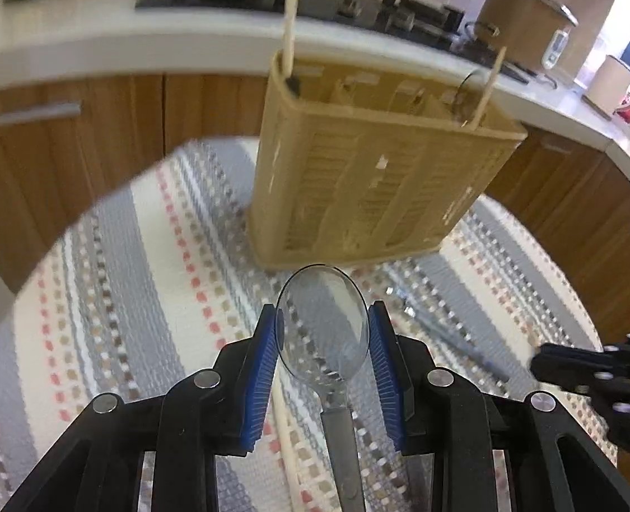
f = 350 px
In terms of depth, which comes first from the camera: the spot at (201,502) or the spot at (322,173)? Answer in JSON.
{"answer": "spot at (201,502)"}
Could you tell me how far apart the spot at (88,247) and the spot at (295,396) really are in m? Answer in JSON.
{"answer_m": 0.196}
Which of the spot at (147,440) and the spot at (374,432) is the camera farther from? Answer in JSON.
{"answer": "spot at (374,432)"}
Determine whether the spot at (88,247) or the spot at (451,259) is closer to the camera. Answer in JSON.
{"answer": "spot at (88,247)"}
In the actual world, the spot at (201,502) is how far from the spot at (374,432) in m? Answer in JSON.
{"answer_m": 0.192}
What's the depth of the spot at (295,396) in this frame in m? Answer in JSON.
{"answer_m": 0.216}
